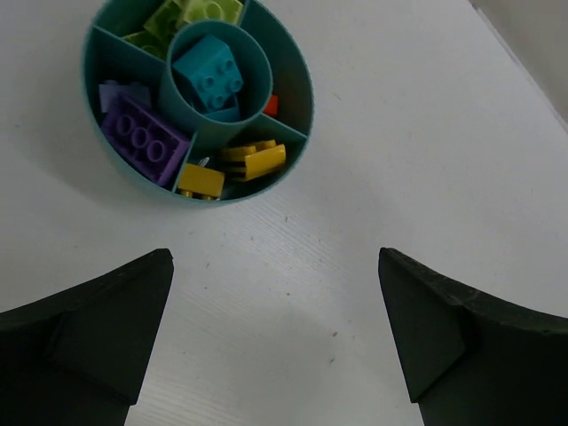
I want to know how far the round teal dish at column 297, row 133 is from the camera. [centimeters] 24.4 centimeters from the camera.
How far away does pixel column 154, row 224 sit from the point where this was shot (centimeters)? 29.0 centimeters, roughly.
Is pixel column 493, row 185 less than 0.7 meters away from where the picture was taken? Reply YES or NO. YES
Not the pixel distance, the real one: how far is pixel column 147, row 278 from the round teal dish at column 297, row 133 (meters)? I'd say 0.154 meters.
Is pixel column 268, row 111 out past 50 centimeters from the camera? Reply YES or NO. NO
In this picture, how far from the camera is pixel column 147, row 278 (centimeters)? Roughly 12.7 centimeters from the viewpoint.
